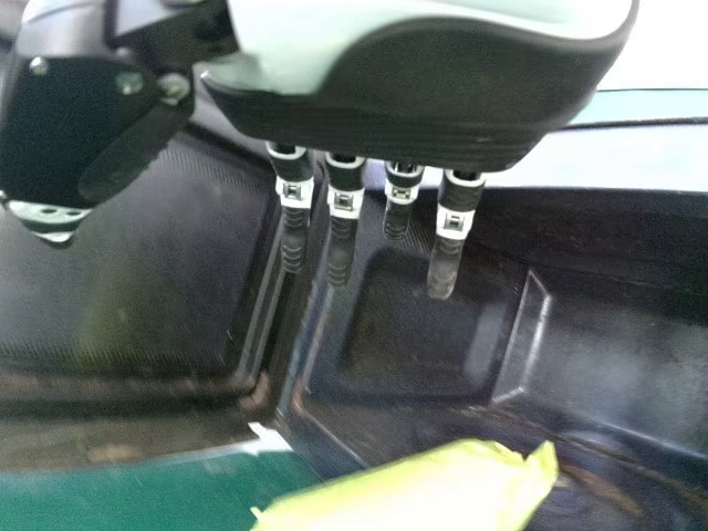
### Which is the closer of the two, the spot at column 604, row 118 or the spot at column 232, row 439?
The spot at column 604, row 118 sits closer.

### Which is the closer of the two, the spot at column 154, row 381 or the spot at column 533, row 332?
The spot at column 154, row 381 sits closer.

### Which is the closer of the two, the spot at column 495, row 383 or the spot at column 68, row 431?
The spot at column 68, row 431 sits closer.

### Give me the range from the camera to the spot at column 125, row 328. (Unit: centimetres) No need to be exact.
The camera is 22cm from the spot at column 125, row 328.

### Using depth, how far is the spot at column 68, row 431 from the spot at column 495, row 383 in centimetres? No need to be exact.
Approximately 46cm.

